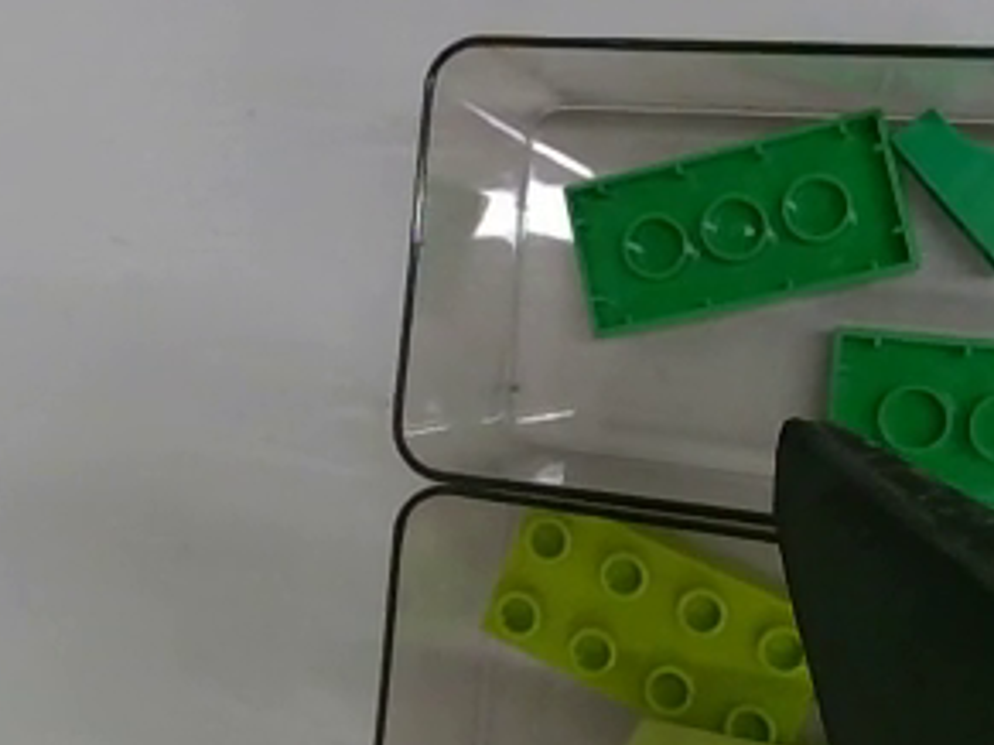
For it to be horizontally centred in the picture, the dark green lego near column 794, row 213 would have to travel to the left.
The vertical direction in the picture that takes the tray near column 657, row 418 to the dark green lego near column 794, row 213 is up.
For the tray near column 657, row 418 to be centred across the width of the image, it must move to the left.
